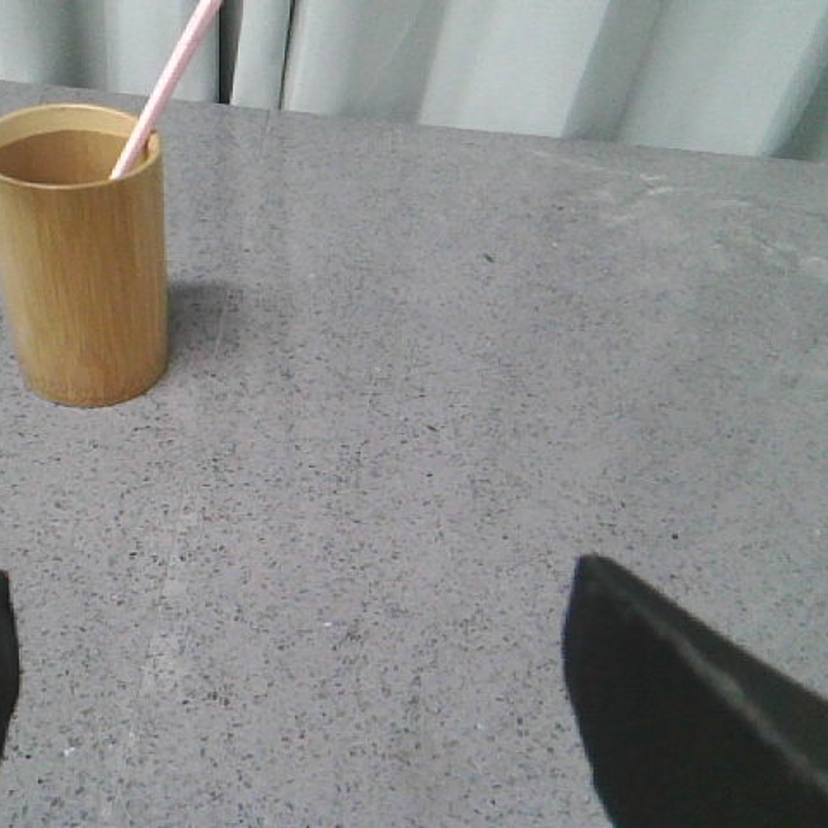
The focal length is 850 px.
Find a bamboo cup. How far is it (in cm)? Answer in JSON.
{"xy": [78, 237], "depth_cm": 36.6}
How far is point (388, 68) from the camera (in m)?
0.71
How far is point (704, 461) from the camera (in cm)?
44.3
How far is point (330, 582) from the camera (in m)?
0.37
